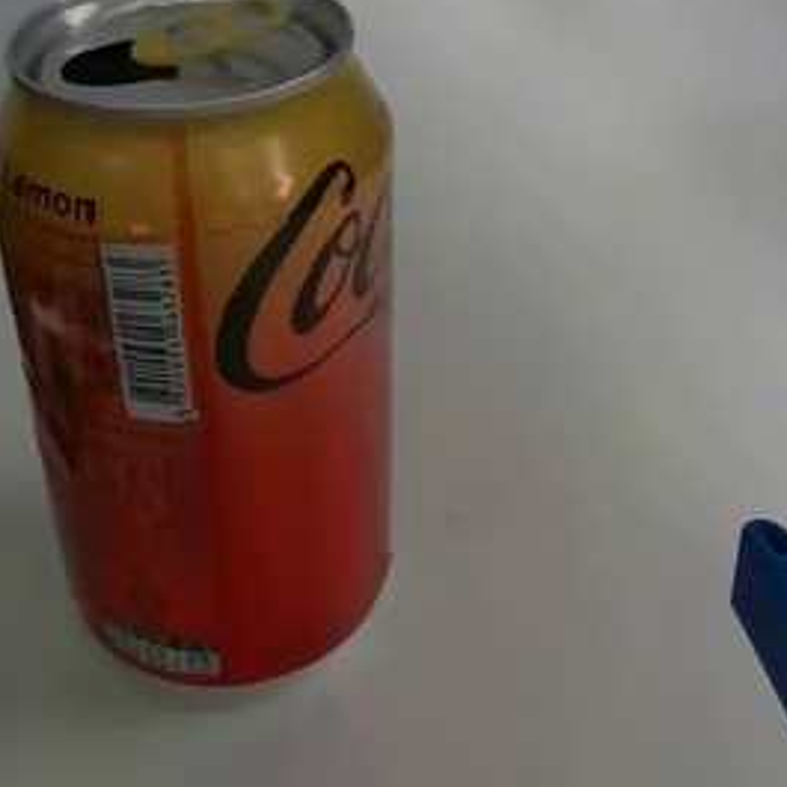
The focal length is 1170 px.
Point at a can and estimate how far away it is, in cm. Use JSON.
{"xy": [212, 366], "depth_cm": 17.3}
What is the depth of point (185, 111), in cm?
16.0
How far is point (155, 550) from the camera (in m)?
0.197
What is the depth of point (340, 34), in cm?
18.0
